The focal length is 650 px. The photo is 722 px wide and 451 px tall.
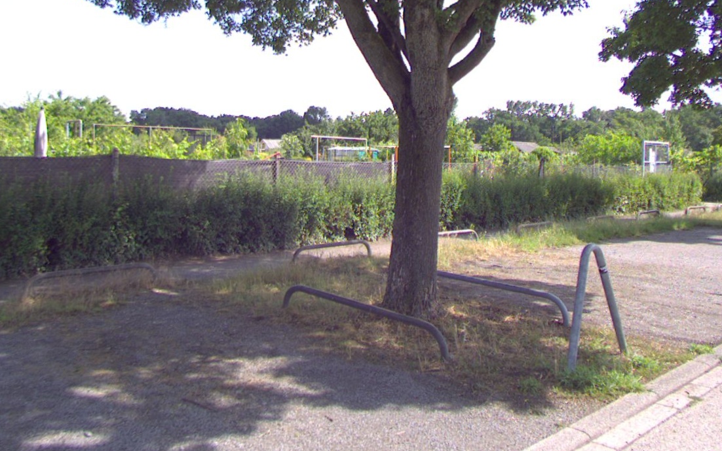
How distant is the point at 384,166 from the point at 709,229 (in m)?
30.0

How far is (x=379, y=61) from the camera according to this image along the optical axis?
19.1 feet

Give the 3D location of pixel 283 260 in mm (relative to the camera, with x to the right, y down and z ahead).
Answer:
(-1110, 471, 9211)

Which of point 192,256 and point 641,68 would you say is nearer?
point 192,256

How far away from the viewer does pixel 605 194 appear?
1962 centimetres

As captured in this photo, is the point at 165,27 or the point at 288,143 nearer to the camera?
the point at 165,27

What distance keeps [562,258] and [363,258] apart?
327 cm

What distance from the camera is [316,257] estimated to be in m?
9.39

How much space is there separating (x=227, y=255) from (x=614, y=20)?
13.9 m

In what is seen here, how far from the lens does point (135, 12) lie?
8.21m

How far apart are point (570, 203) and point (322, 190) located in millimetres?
8804

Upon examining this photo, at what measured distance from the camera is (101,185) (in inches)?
359

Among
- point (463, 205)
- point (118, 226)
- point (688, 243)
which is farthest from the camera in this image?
point (463, 205)

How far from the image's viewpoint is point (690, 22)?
49.9ft

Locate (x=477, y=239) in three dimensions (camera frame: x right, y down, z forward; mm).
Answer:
(2084, 226, 12237)

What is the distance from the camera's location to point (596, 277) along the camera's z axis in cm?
887

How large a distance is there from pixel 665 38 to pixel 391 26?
1191cm

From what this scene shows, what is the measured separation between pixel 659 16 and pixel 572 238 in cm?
645

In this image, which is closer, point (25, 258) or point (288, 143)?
point (25, 258)

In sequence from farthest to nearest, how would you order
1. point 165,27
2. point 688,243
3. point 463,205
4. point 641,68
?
point 641,68 > point 463,205 > point 688,243 > point 165,27

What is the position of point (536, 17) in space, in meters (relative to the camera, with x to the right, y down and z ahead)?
(2.64, -3.06, 9.96)

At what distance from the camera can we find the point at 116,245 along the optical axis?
29.2 ft

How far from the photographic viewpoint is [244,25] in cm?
989
